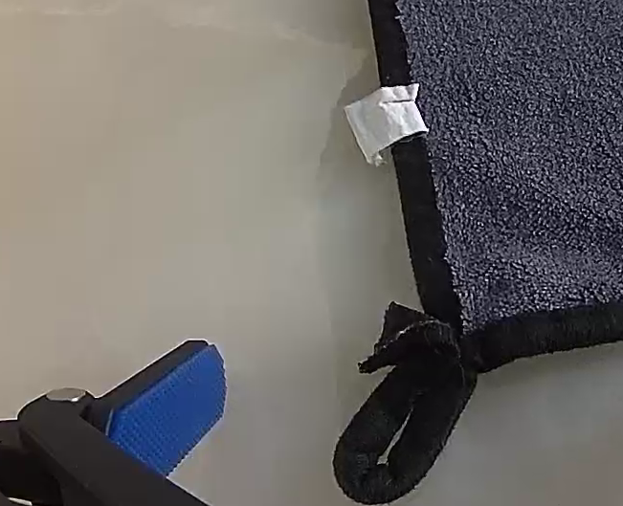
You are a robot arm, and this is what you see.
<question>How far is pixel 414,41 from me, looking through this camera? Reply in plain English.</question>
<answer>From where the picture was taken, pixel 414,41 is about 0.201 metres away.</answer>
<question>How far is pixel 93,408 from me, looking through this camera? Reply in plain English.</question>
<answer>From where the picture was taken, pixel 93,408 is about 0.106 metres away.</answer>
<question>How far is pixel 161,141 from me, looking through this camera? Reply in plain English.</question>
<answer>From where the picture was taken, pixel 161,141 is about 0.205 metres away.</answer>
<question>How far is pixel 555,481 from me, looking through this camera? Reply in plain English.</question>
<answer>From where the picture was taken, pixel 555,481 is about 0.139 metres away.</answer>
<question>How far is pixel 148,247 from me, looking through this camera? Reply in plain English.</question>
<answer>From where the picture was taken, pixel 148,247 is about 0.186 metres away.</answer>
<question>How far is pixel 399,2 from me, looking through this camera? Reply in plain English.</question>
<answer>From where the picture was taken, pixel 399,2 is about 0.212 metres away.</answer>
